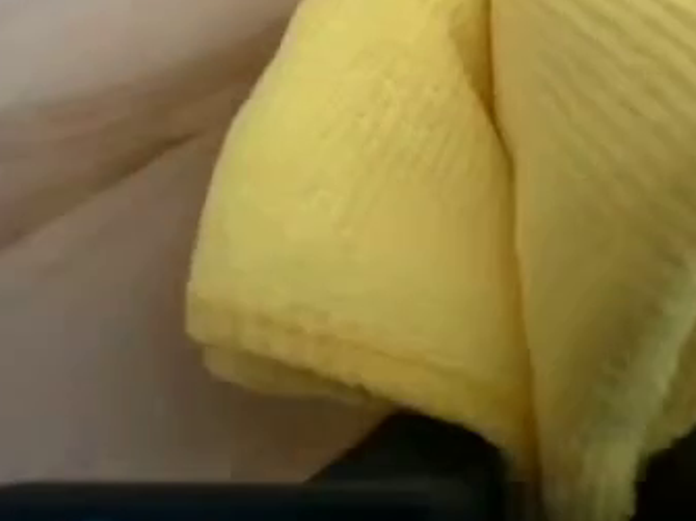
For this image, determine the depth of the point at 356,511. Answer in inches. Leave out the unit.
1.4
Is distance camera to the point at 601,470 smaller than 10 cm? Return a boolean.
True
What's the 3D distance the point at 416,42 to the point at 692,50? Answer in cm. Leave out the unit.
3.6
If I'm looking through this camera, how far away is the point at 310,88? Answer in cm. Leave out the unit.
8.3
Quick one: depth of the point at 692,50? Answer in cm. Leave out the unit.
6.5
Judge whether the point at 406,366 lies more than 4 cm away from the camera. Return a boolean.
True
